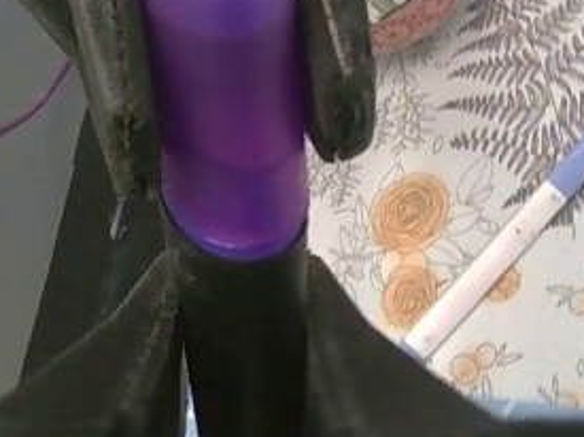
(1) What's the camera's distance to the point at x=158, y=83? Give it in mm.
Solution: 85
(2) What's the depth to the point at x=553, y=177? Give it in mm.
Solution: 338
(3) Which one is deeper in the image, the point at x=336, y=39 or the dark barrel at x=249, y=421?
Solution: dark barrel at x=249, y=421
(4) The point at x=519, y=397 or the point at x=417, y=412: which one is nearer the camera?
Solution: point at x=417, y=412
(5) Report the depth value at the point at x=221, y=268. Give it in mm.
Solution: 94
